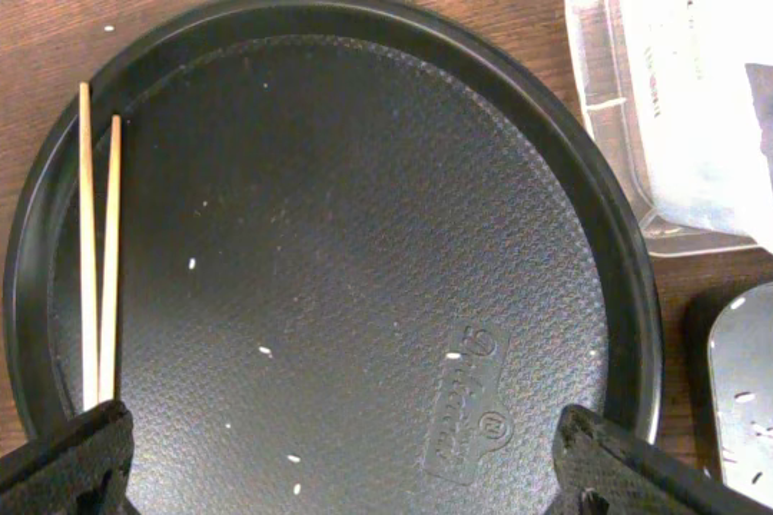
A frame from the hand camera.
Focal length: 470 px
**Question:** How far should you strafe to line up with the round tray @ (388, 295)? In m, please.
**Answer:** right by 0.024

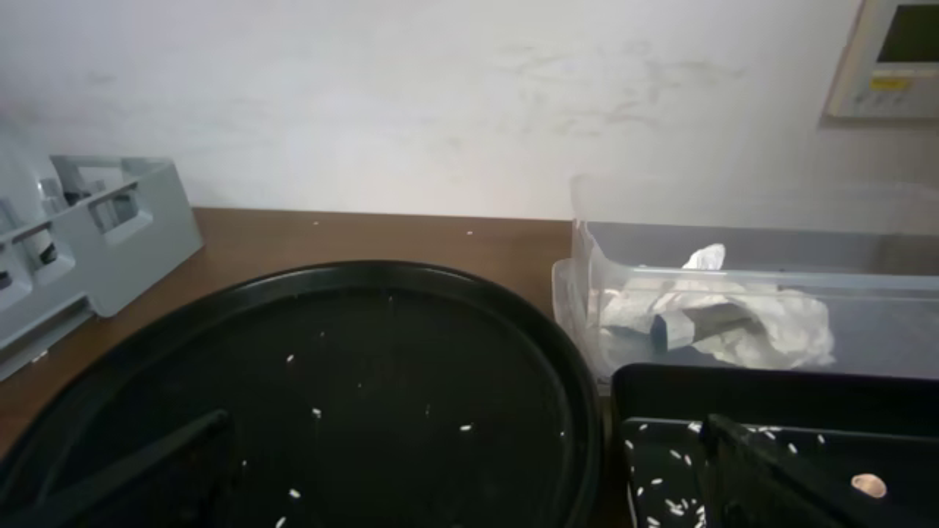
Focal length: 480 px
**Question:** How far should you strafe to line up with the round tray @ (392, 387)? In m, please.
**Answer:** left by 0.054

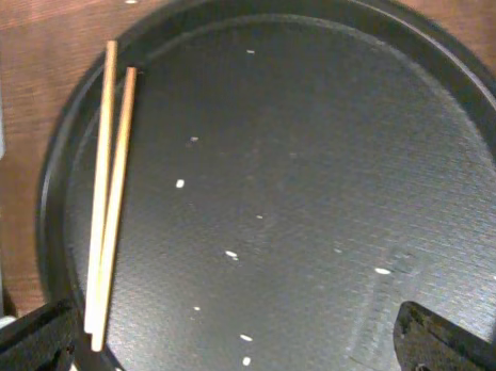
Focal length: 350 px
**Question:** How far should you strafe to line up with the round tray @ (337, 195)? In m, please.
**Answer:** right by 0.068

